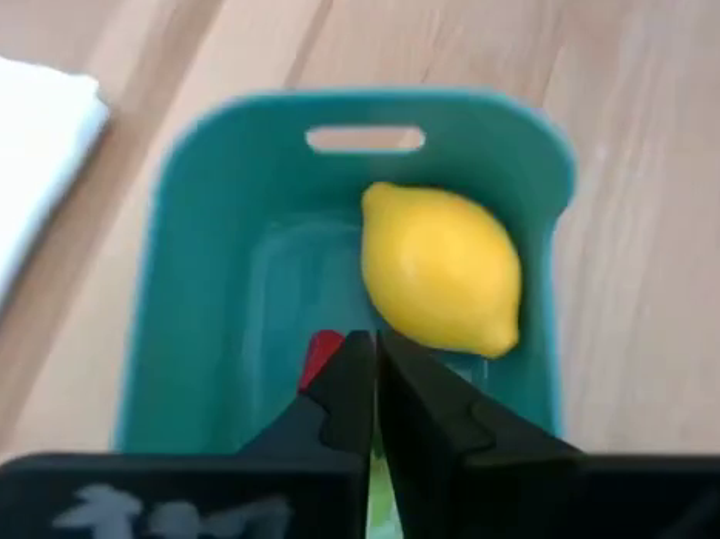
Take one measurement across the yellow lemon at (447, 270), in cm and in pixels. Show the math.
Physical size ≈ 4.3 cm
Opposite edges: (362, 264), (519, 276)
Apparent size = √((519 - 362)² + (276 - 264)²) = 157 px
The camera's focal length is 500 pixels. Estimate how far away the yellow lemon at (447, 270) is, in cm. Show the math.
Depth = focal length · physical size / apparent size = 500 · 4.3 / 157 = 13.7 cm
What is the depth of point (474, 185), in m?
0.15
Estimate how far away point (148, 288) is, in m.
0.12
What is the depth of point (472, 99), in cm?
12.6
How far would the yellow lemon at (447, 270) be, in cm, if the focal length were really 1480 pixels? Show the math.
Depth = focal length · physical size / apparent size = 1480 · 4.3 / 157 = 40.5 cm
